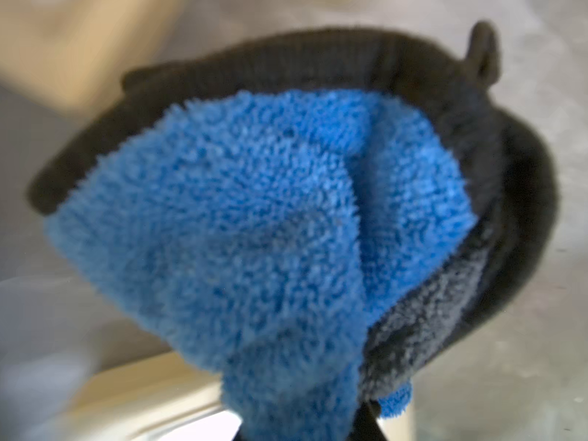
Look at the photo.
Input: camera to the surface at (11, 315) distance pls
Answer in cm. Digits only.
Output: 9.3
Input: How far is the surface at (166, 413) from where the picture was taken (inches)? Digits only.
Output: 4.4
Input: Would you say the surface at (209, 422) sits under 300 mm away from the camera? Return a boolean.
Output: true
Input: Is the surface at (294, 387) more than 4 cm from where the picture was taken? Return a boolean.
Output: true
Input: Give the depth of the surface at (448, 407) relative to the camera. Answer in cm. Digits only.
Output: 16.7
